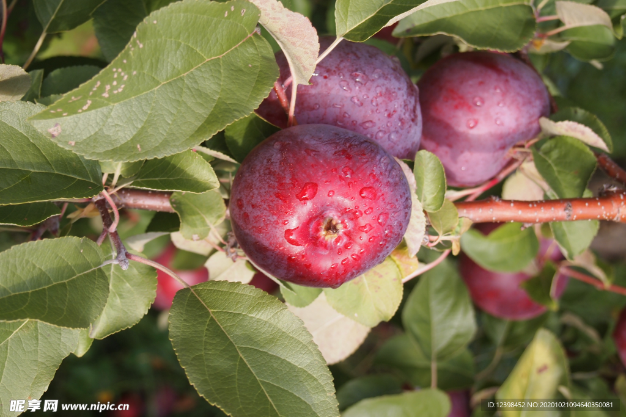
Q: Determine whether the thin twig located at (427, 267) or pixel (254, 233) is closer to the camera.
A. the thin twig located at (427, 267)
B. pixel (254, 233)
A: B
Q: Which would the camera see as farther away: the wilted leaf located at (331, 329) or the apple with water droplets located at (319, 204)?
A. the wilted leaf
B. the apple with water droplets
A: A
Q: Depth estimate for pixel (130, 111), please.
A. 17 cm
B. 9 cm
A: A
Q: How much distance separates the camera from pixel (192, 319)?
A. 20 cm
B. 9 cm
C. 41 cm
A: A
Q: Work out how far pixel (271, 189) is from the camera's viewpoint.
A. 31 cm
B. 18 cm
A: B
